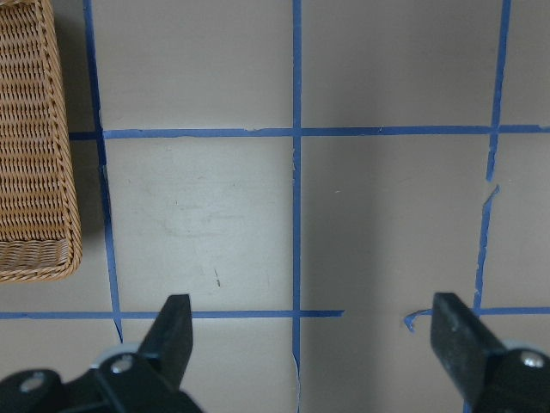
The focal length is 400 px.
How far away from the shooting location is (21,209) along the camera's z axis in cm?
49.5

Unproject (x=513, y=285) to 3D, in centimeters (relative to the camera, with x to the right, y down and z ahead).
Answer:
(30.5, 10.5, 52.8)

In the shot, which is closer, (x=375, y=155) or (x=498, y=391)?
(x=498, y=391)

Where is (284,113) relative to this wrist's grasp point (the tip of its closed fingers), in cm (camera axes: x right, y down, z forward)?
(-0.9, -14.9, 32.2)

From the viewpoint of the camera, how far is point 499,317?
0.538 metres

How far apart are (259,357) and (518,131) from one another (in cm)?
43.9

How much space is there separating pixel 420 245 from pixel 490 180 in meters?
0.117

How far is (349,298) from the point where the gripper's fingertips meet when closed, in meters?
0.390

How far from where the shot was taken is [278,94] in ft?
1.564

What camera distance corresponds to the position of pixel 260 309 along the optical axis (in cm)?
53.5

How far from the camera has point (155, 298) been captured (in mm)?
533

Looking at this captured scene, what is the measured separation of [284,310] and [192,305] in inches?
4.77

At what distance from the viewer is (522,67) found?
0.469 m

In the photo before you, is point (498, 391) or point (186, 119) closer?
point (498, 391)

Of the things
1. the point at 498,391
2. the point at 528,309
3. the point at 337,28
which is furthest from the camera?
the point at 528,309

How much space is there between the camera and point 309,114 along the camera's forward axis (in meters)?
0.481

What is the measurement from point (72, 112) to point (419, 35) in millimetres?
419

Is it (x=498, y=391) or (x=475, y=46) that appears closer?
(x=498, y=391)

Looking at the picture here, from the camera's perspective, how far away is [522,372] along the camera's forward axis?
94mm

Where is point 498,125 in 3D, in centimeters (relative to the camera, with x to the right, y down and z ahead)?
(26.1, -9.6, 48.4)

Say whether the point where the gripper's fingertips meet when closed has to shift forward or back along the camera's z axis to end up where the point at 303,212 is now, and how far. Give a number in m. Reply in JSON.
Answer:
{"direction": "forward", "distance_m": 0.348}

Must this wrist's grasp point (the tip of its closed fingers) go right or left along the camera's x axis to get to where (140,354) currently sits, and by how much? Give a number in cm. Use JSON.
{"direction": "left", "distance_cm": 4.9}

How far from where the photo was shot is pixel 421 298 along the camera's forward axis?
0.532 metres

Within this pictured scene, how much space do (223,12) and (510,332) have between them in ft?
1.801

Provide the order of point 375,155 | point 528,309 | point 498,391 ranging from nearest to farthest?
point 498,391
point 375,155
point 528,309

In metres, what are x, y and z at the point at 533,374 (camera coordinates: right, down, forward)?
(0.058, 0.039, 0.093)

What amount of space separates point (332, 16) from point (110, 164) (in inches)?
12.49
